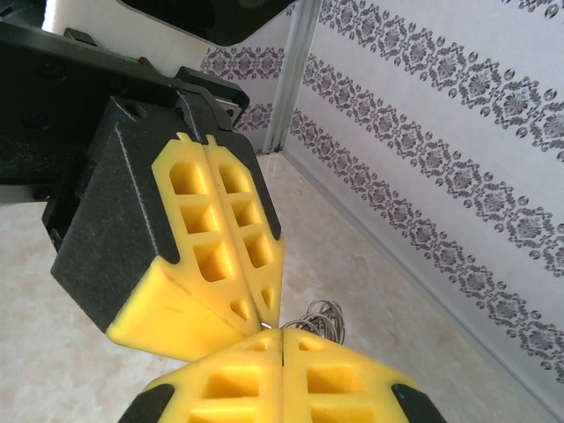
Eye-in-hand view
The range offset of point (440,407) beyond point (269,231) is thirty-seven centimetres.
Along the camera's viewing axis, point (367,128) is seventy centimetres out.
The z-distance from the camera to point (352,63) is sixty-nine centimetres.
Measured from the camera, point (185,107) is eleven centimetres away.
